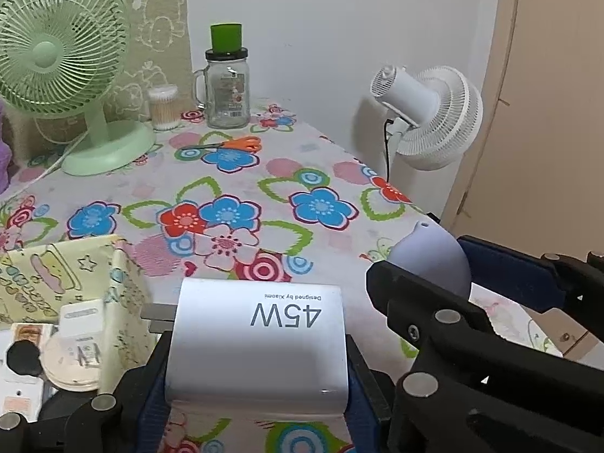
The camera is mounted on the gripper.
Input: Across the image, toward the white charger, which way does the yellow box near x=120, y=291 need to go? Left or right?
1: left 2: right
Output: 2
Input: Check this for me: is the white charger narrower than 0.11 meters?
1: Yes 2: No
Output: 1
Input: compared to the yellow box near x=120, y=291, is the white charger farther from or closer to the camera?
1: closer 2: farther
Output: 1
